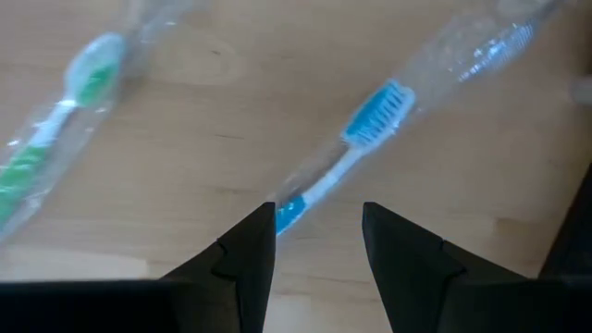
Suppose wrapping paper unrolled sideways across the frame reached the green toothbrush at <91, 75> first and the plastic-wrapped blue toothbrush at <486, 37> second. Which edge, right or left, did it start at?
Left
If the green toothbrush at <91, 75> were pushed straight away from the plastic-wrapped blue toothbrush at <486, 37>, which way would it move from the camera's view, right or left?
Left
